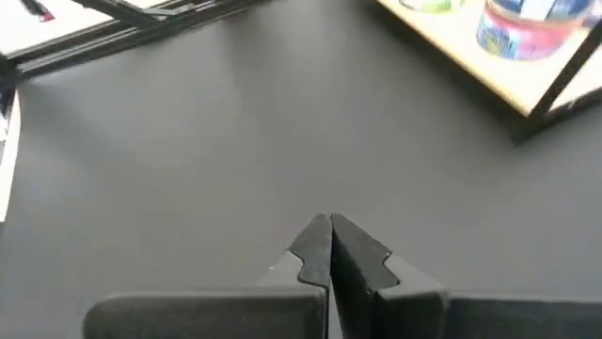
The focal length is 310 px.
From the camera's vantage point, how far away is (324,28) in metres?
0.445

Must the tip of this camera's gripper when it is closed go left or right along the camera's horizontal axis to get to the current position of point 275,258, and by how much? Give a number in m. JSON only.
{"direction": "left", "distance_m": 0.035}

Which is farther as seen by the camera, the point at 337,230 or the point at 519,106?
the point at 519,106

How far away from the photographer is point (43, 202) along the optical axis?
12.79 inches

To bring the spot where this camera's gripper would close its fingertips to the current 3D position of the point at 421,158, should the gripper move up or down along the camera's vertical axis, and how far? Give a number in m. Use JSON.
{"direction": "up", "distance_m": 0.030}

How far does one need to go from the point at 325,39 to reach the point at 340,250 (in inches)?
15.97

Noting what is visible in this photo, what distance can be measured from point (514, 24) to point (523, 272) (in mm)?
214

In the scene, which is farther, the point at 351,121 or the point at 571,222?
the point at 351,121

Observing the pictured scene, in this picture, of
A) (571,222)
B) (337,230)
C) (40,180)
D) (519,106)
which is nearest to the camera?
(337,230)

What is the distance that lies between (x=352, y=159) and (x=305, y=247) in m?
0.242

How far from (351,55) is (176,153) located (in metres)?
0.253

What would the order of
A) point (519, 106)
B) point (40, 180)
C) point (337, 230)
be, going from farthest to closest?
point (40, 180) → point (519, 106) → point (337, 230)

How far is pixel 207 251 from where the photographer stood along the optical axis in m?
0.272

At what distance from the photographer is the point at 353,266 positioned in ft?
0.237

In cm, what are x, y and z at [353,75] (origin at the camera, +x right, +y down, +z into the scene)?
(6.2, -11.8, 38.1)

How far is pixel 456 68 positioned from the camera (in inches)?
14.45

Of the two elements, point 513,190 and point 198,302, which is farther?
point 513,190

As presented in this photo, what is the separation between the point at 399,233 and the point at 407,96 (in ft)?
0.554

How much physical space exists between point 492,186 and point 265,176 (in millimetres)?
213

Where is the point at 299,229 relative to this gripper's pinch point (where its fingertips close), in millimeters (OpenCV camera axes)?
(-14, 34, 165)

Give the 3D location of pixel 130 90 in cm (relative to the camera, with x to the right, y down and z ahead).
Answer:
(-23.6, -10.9, 41.4)

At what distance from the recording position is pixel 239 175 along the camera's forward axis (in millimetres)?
315

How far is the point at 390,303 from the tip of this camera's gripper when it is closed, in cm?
5.7

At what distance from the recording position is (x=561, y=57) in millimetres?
291

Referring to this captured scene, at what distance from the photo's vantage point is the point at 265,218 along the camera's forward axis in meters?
0.284

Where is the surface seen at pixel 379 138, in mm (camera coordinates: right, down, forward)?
(80, -33, 321)

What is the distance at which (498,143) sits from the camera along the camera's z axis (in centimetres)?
30.1
